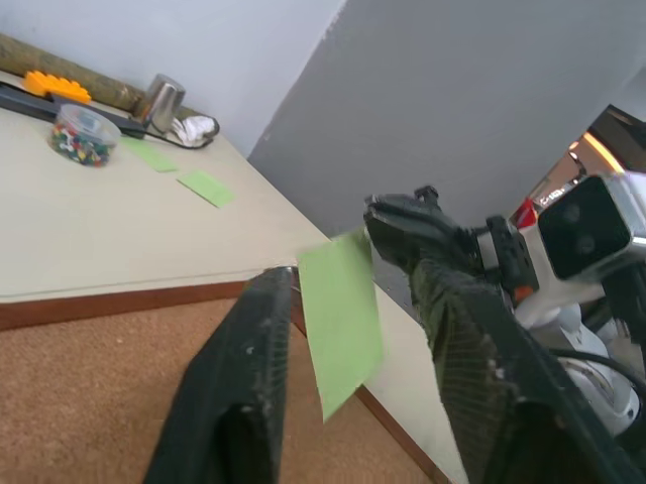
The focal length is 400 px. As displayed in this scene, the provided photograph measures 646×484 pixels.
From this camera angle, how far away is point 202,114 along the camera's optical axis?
75.2cm

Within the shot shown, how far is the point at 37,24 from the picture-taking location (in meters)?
0.508

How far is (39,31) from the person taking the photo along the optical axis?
51.4cm

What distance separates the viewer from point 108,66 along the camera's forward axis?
1.998 ft

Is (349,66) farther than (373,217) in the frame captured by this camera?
Yes

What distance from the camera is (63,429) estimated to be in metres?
0.185

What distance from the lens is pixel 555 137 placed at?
2.639ft

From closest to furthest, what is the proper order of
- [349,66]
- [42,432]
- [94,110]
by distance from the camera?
[42,432]
[94,110]
[349,66]

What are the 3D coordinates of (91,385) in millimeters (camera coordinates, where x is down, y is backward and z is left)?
(74, -211, 123)

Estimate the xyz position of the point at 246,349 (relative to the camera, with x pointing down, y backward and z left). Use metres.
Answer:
(0.018, -0.069, 0.013)

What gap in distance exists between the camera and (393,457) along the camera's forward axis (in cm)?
31.5

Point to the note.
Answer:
(338,314)

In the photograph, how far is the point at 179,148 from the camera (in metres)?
0.654

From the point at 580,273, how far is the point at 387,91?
755 millimetres

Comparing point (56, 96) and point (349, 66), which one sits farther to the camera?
point (349, 66)

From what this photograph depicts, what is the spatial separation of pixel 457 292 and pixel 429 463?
31.2 cm

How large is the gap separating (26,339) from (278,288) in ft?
0.646

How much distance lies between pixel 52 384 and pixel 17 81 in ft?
1.513
